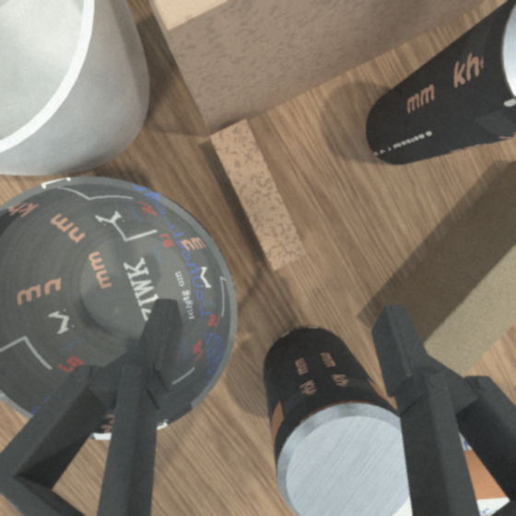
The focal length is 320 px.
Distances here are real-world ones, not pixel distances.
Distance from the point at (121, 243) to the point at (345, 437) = 0.194 meters
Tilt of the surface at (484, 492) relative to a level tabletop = 11°
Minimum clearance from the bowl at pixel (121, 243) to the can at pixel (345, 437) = 0.037 meters
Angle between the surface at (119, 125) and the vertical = 4°
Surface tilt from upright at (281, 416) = 0°
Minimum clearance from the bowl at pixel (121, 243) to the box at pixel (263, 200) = 0.026 meters
